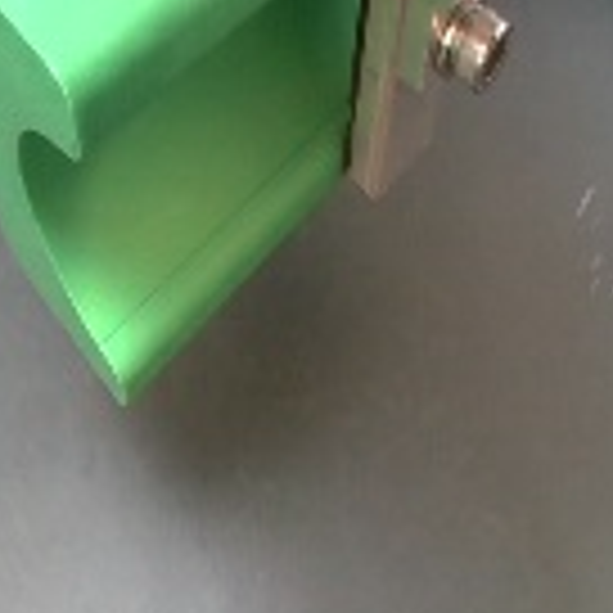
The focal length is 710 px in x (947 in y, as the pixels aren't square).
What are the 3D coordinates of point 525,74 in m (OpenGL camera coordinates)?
(0.068, 0.054, -0.218)

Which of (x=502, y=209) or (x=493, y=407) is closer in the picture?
(x=493, y=407)

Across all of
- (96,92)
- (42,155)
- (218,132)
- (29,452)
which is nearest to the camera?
(96,92)

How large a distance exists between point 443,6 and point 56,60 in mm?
65

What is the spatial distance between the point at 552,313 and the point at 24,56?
5.55 inches

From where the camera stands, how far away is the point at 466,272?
0.613ft

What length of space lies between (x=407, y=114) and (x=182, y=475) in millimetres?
78

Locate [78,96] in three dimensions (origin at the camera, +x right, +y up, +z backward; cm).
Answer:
(-2.6, 1.8, -7.9)

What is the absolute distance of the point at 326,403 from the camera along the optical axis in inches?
6.68

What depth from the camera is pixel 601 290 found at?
18.6 centimetres

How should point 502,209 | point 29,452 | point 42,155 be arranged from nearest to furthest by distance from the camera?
point 42,155
point 29,452
point 502,209

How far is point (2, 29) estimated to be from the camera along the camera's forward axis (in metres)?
0.084

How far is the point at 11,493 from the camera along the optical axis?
15.7cm

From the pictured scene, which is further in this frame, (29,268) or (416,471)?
(416,471)

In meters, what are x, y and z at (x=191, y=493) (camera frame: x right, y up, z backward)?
(-0.026, -0.031, -0.159)

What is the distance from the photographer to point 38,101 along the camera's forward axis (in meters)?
0.086

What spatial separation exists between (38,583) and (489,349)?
11.1 centimetres

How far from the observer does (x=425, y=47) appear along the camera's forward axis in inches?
4.67

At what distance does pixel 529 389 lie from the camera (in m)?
0.173

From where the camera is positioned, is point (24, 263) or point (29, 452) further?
point (29, 452)

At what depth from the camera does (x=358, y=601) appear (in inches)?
5.96

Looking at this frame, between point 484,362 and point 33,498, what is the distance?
0.108 m

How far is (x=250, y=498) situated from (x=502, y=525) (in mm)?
55
